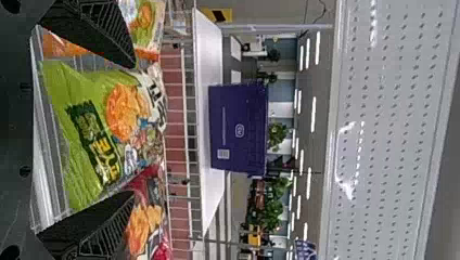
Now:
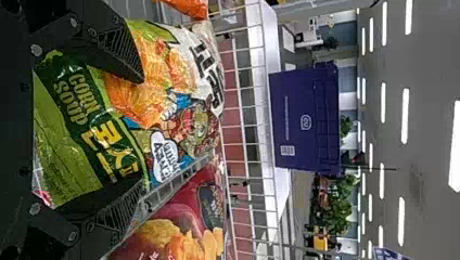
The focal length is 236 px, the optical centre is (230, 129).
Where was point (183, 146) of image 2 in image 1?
[141, 152]
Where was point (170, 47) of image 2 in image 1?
[137, 89]
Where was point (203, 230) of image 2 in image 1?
[148, 205]
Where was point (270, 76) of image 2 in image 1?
[210, 88]
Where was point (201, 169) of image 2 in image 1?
[148, 166]
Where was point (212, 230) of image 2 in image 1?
[153, 206]
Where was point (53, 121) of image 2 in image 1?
[73, 137]
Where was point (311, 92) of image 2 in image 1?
[245, 106]
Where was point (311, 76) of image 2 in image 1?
[245, 92]
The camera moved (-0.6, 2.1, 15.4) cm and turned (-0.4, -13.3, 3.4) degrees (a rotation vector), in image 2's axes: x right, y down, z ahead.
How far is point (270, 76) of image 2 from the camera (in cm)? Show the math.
In image 1: (210, 88)
Lens distortion: small
Corrected for the turn = (210, 88) rotated by (0.4, 13.3, -3.4) degrees = (263, 86)
Shift in y = 86 − 76 = 10 px
Pixels from centre = 86 − 129 = -43 px
Depth = (focal length × move down − pixels from centre × move ahead) ÷ shift = (236 × 2.1 − (-43) × 15.4) ÷ 10 = (495.6 − (-662.2)) ÷ 10 = 1157.8 ÷ 10 = 115.8 cm
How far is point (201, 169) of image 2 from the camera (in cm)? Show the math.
In image 1: (148, 166)
Lens distortion: small
Corrected for the turn = (148, 166) rotated by (0.4, 13.3, -3.4) degrees = (208, 165)
Shift in x = 208 − 201 = 7 px, too small to triangulate
Estimated depth ≈ 31.8 cm
